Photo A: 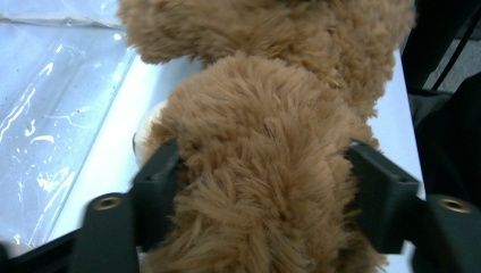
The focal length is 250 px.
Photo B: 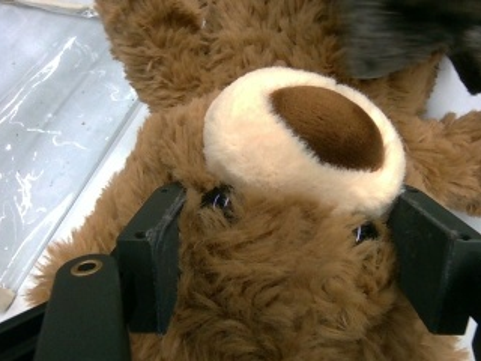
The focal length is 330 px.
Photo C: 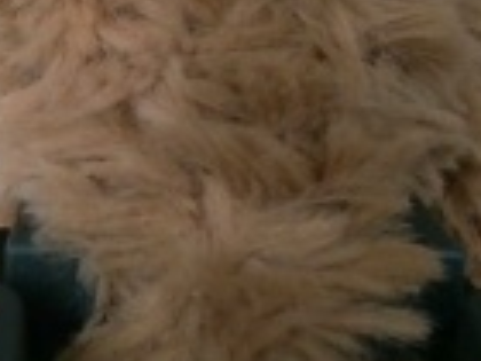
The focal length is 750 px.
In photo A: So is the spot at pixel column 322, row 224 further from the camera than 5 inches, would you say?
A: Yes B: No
B
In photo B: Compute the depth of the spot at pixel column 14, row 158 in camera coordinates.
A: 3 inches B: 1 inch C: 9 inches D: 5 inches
C
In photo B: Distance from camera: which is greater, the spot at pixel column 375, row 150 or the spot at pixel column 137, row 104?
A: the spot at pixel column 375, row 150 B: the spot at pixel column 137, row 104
B
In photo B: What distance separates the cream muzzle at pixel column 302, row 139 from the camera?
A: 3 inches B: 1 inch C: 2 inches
A
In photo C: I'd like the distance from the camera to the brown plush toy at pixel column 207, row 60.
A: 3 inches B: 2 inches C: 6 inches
A
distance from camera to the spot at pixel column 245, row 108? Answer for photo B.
3 inches
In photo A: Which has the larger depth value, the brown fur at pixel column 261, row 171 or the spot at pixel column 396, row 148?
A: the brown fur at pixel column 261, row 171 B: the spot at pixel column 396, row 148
B
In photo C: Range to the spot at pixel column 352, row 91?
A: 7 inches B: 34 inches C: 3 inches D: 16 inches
C
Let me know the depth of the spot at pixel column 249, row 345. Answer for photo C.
3 inches
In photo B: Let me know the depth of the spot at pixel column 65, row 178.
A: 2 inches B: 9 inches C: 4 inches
B
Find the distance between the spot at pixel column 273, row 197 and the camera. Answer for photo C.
3 inches
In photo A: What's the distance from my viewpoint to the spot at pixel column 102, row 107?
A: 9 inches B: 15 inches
A
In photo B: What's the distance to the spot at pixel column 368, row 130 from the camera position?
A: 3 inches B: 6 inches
A
